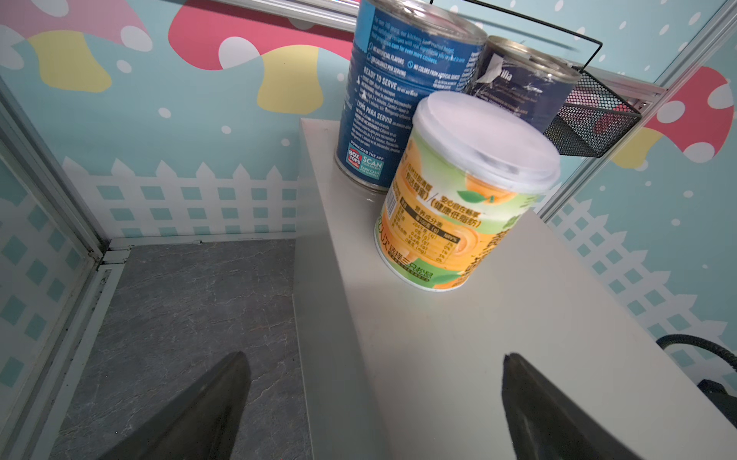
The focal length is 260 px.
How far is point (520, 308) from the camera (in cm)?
17.1
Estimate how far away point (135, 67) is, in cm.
35.0
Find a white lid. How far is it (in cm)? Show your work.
Position in the image: (491, 140)
Endpoints: (418, 104), (556, 180)
Size in pixels = √((556 − 418)² + (180 − 104)²) = 158 px
Physical size ≈ 7.1 cm
Depth = focal length × physical size / size in pixels = 260 × 7.1 / 158 = 11.7 cm
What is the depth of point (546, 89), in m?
0.179
